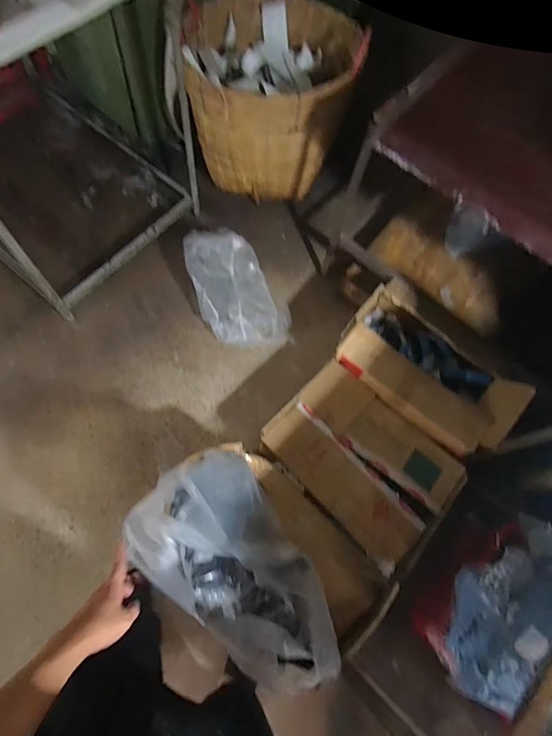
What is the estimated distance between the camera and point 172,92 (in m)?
1.478

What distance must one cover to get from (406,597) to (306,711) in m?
0.478

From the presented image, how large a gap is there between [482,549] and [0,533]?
1563 millimetres

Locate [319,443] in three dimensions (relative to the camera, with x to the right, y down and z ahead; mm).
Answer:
(123, 218, 1164)

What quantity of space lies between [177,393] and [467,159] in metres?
1.136

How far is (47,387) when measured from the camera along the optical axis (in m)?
1.453

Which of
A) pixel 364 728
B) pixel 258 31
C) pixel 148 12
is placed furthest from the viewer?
pixel 258 31

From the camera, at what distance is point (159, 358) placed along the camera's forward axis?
4.886 ft

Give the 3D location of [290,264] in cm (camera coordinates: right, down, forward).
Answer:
(6.2, -45.7, 180.4)

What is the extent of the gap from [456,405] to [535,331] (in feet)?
1.790

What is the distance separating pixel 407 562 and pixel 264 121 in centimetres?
150.0

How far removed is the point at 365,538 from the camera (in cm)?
111.4

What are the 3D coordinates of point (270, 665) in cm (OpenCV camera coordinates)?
(-1.2, 60.9, 80.4)

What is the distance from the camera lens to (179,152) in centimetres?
182.7

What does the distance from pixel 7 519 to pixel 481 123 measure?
1809 millimetres

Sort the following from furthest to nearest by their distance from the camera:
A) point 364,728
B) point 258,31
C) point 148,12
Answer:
1. point 258,31
2. point 148,12
3. point 364,728

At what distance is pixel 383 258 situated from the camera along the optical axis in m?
1.631

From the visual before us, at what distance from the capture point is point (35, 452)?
1355 millimetres

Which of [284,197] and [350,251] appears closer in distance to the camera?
[350,251]

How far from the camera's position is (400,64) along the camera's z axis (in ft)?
5.356

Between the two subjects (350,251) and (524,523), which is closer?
(524,523)

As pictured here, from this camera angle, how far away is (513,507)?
1.257m

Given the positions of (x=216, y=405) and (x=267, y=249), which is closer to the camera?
(x=216, y=405)
